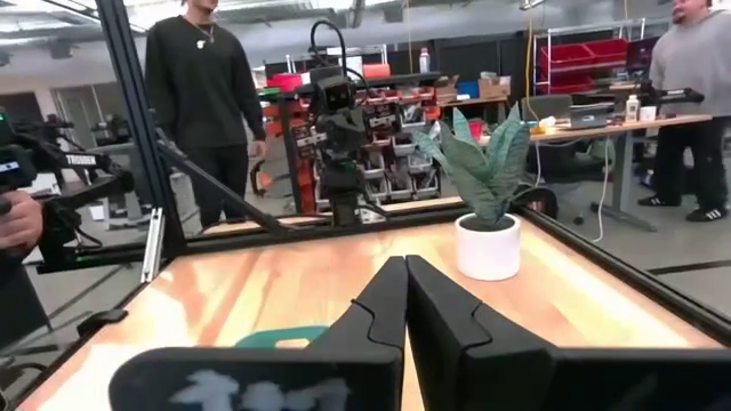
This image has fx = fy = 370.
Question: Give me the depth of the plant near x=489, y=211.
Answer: 0.52 metres

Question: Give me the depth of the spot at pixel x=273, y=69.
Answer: 3.96 metres

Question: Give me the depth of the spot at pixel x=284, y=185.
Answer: 2.75 metres

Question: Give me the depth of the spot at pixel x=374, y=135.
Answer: 0.63 metres

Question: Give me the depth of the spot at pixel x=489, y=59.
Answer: 3.57 metres

